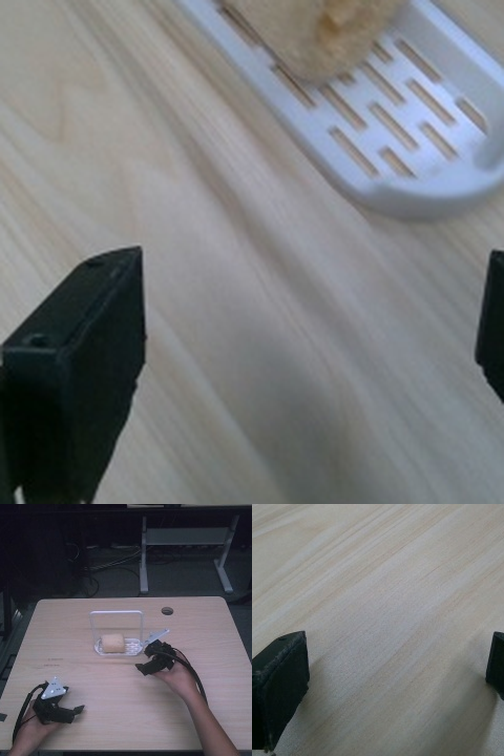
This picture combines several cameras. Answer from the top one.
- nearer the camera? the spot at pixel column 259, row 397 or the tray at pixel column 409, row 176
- The spot at pixel column 259, row 397
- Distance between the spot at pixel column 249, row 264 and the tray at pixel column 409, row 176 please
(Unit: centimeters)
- Roughly 6.0cm
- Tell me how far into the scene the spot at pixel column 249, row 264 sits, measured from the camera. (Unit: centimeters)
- Roughly 16.0cm
